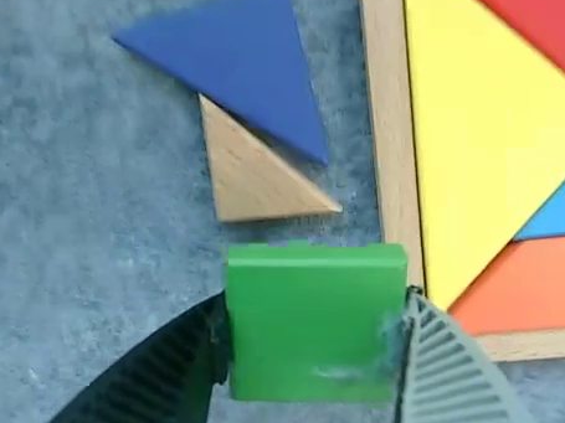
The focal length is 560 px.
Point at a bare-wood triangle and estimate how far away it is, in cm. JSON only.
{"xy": [250, 179], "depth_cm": 14.9}
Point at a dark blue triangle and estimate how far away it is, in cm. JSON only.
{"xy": [231, 60], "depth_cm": 14.2}
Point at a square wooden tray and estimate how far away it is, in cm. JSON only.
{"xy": [379, 117], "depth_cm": 14.3}
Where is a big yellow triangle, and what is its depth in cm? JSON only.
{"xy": [479, 153], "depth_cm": 14.2}
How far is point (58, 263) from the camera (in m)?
0.169
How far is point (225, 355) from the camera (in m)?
0.118
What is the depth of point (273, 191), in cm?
15.0
